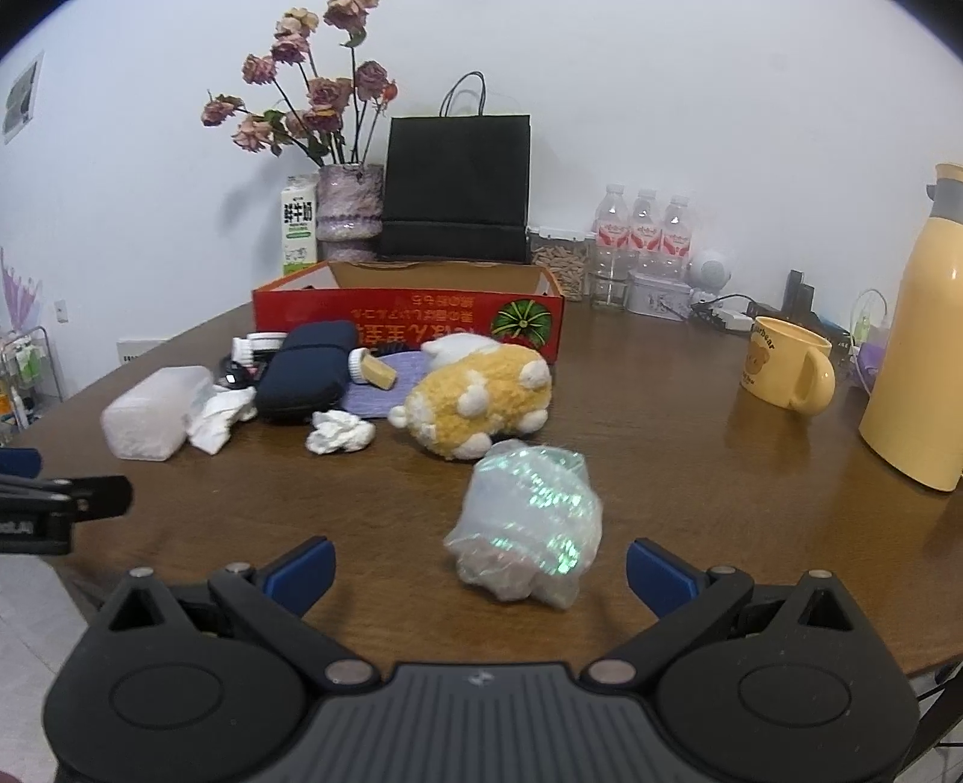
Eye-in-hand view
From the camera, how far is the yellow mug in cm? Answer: 37.8
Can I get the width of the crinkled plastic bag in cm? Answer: 5.6
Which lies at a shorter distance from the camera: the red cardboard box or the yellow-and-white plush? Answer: yellow-and-white plush
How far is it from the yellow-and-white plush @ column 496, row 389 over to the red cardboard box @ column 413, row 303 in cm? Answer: 18.9
